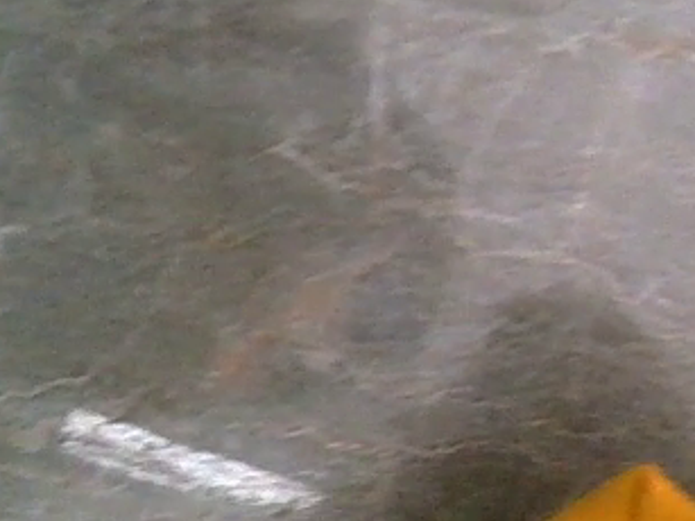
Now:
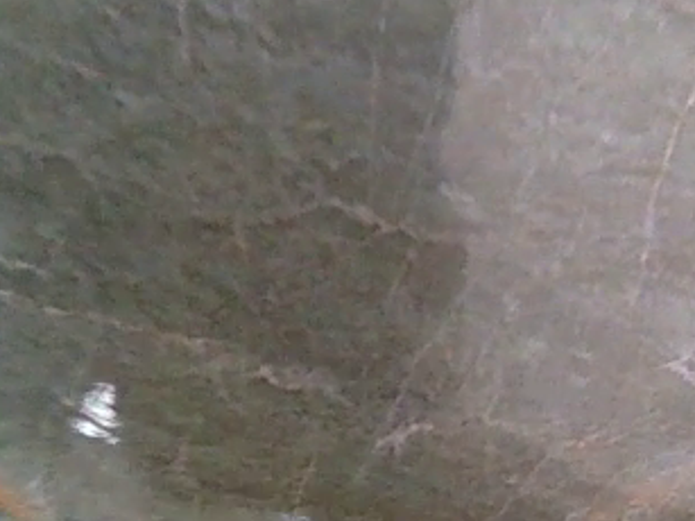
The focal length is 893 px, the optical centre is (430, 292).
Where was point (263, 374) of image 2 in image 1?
out of view
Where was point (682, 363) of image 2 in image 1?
[290, 146]
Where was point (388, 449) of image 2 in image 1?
out of view
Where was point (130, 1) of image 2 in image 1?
out of view
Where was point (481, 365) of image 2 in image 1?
[57, 155]
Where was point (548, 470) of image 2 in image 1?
[178, 277]
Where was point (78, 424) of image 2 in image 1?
out of view
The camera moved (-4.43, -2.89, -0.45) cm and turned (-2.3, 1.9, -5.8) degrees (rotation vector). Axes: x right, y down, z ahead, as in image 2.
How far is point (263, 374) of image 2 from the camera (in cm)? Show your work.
Match in image 1: out of view, so can't triangulate
Depth ≈ 8.7 cm
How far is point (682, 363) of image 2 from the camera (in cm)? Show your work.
Match in image 1: (290, 146)
Lens distortion: small
With the camera's turn undone = (290, 146) rotated by (2.3, -1.9, 5.8) degrees = (276, 93)
Disparity in x = 276 - 682 = -406 px
Pixels from centre = 276 - 430 = -154 px
Depth = (focal length × move right - pixels from centre × move ahead) / disparity = (893 × (-4.43) - (-154) × (-0.45)) / (-406) = (-3955.99 - 69.3) / (-406) = -4025.29 / (-406) = 9.9 cm
